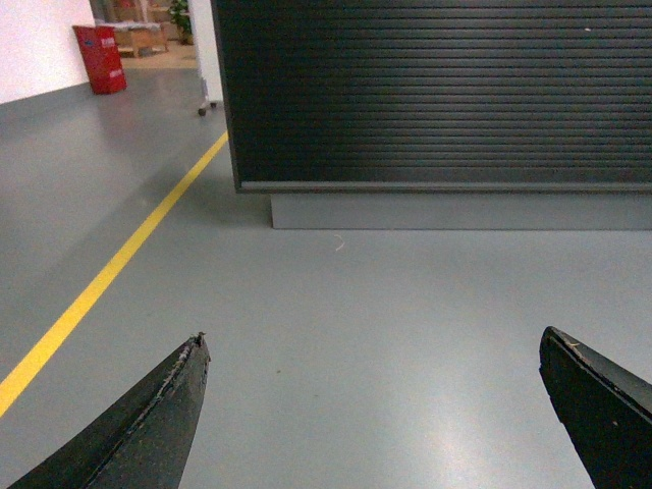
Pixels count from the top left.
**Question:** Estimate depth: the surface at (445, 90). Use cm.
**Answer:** 107.5 cm.

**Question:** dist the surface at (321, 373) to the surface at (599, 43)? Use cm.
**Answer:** 105.4 cm.

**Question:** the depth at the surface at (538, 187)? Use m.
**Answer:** 1.206 m.

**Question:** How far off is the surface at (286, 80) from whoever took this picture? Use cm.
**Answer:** 106.8 cm.

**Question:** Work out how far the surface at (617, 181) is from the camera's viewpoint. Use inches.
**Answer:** 47.1 in.

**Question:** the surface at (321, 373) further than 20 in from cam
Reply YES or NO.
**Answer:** YES.

